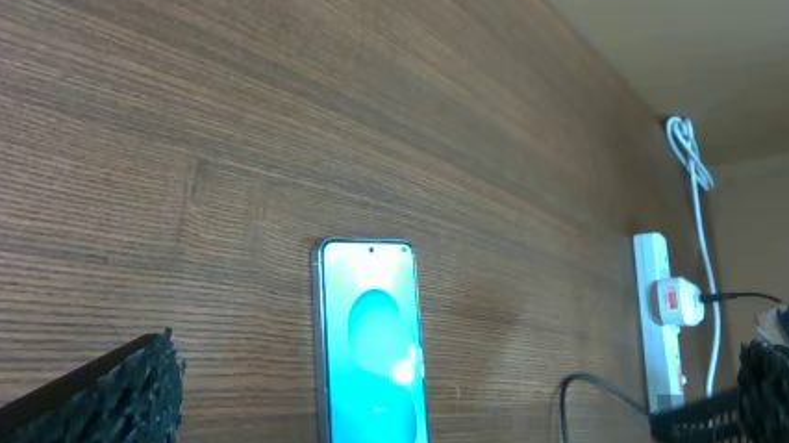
Prompt: Is the phone sitting left or right of the fingertips?
Response: It's left for the phone.

Prompt: if the hand moves 0.4 metres straight ahead, does it still fall short of the phone
Response: No.

